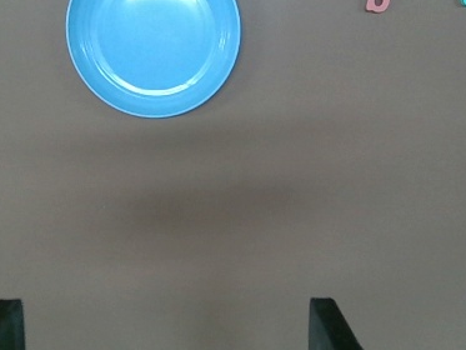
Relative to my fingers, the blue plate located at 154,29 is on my left.
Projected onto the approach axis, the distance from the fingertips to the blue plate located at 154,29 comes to 16.3 inches.
